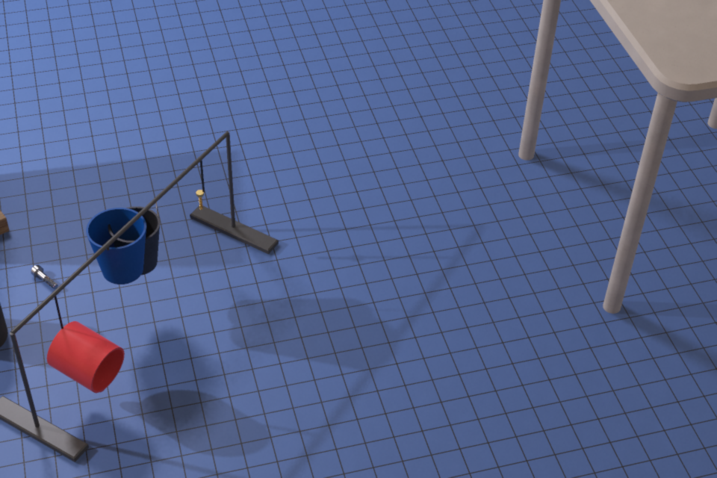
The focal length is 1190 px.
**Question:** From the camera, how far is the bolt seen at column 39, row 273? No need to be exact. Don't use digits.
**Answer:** one hundred ninety-one centimetres

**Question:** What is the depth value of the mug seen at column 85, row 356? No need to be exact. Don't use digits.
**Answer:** one hundred sixty-three centimetres

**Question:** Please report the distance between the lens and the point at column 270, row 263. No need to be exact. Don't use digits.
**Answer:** one hundred ninety-six centimetres

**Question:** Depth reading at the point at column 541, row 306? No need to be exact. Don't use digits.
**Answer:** one hundred ninety centimetres

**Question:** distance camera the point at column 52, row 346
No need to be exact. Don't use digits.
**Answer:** one hundred sixty-five centimetres

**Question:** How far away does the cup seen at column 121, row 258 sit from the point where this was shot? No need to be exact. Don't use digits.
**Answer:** one hundred seventy centimetres

